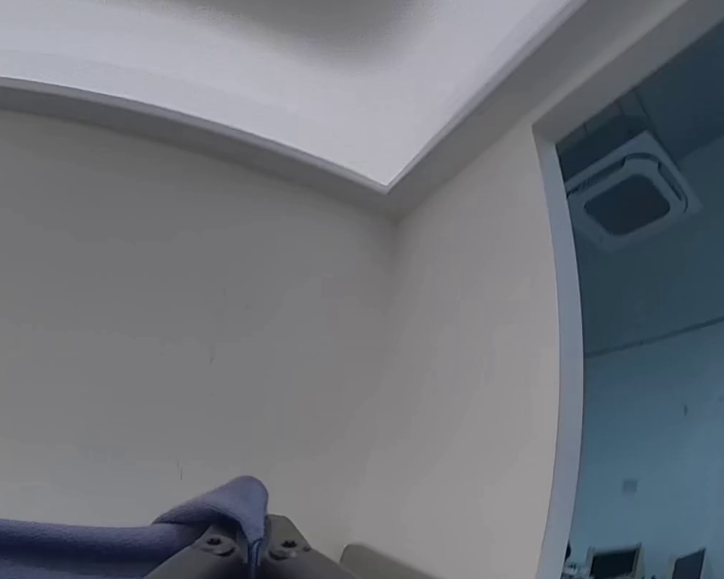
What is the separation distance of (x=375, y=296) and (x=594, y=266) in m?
2.974

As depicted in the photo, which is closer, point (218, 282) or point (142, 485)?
point (142, 485)

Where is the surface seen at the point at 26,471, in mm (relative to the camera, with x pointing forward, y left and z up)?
(893, 1028, -559)

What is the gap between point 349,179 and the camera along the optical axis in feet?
5.697

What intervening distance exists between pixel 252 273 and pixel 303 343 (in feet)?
1.083

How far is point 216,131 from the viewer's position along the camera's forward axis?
149.3 centimetres

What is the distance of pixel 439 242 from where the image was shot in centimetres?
159.9

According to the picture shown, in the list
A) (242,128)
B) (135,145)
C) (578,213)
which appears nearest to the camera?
(135,145)

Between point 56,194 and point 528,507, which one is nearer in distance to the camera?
point 528,507

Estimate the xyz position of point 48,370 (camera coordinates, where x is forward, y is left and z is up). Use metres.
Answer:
(1.038, 1.001, -0.241)

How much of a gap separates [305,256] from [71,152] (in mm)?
1058

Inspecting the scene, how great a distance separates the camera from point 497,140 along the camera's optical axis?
140.4 centimetres

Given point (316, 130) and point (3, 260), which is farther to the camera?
point (316, 130)

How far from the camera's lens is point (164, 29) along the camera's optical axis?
1372 millimetres

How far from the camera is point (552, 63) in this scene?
42.47 inches

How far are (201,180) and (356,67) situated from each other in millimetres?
802

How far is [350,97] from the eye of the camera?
1.725m

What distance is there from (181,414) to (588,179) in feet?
10.054

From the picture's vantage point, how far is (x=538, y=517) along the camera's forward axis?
80.9 cm

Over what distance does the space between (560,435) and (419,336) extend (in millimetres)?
705

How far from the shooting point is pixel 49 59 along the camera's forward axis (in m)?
1.319

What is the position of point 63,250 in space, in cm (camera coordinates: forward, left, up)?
(118.5, 103.1, 17.2)

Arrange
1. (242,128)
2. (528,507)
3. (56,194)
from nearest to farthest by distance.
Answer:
1. (528,507)
2. (56,194)
3. (242,128)
